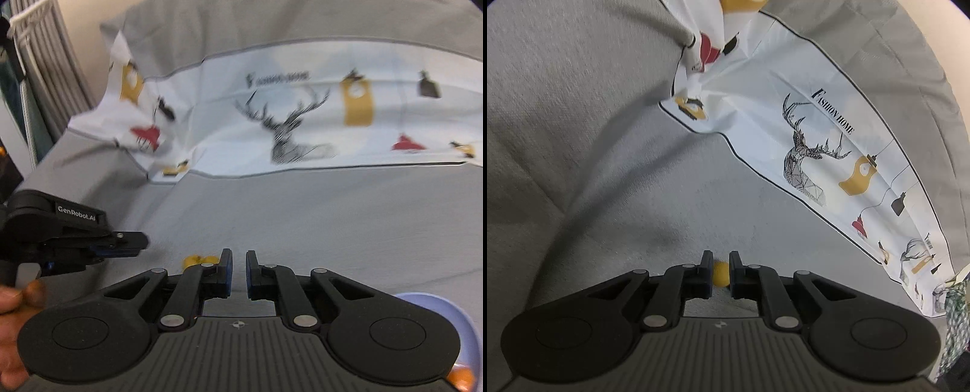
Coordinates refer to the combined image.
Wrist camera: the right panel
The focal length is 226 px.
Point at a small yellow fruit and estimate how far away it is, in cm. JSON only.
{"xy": [721, 273], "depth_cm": 22.5}
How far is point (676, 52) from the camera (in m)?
0.183
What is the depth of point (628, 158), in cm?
23.3
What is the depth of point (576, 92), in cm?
8.9
